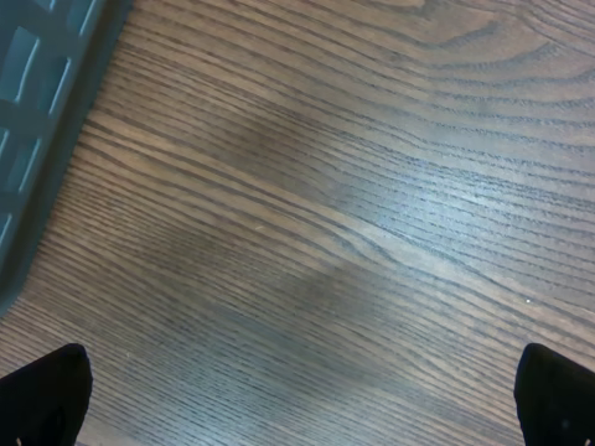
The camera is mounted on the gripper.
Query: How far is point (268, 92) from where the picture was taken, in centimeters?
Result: About 21.6 centimeters.
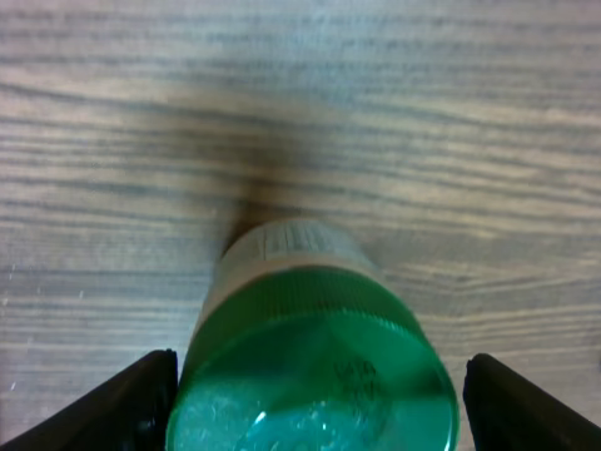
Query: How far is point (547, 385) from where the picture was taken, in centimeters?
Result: About 19.2 centimeters.
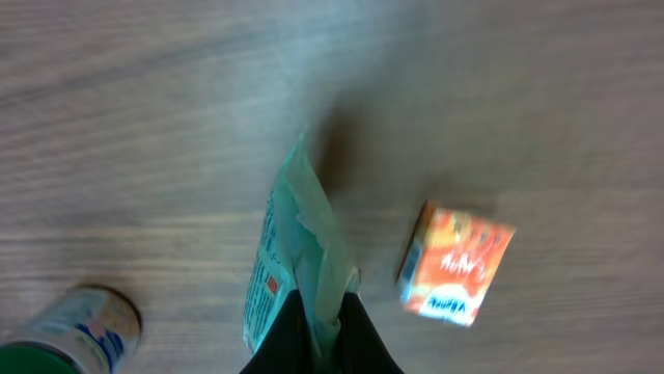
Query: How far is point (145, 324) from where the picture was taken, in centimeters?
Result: About 26.3 centimeters.
